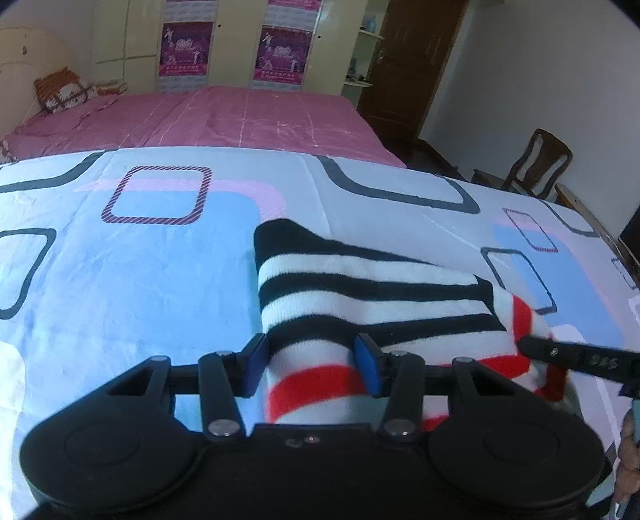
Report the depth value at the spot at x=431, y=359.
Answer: ~15cm
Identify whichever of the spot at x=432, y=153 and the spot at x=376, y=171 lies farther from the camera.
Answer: The spot at x=432, y=153
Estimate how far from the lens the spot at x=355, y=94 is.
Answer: ~238cm
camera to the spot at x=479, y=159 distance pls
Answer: ~225cm
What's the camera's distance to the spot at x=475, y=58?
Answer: ~203cm
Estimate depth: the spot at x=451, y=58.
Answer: ~227cm
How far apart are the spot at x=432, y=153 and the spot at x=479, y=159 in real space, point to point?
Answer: ~68cm
